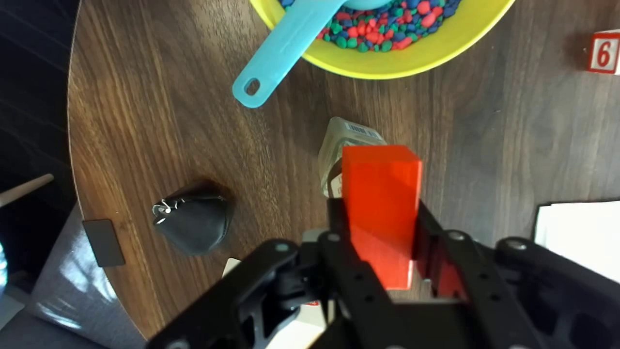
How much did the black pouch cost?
The photo can't show its price.

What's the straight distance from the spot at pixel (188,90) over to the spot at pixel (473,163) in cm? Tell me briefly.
25.5 cm

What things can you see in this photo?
There is a bowl of colourful pellets with a scoop in it, a small black pouch, a red block in a black gripper, a clear container, a block with a number on it, and some white paper-like items on a wooden table.

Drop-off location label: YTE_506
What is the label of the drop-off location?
YTE_506

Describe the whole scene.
A black gripper reaches over a dark wooden table with a curved edge, holding a red rectangular block. Around it are a yellow bowl of small coloured pieces with a light blue scoop, a black pouch, a clear container and a few white flat items. A cube marked with a number sits near the right edge.

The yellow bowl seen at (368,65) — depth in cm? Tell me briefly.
22.5 cm.

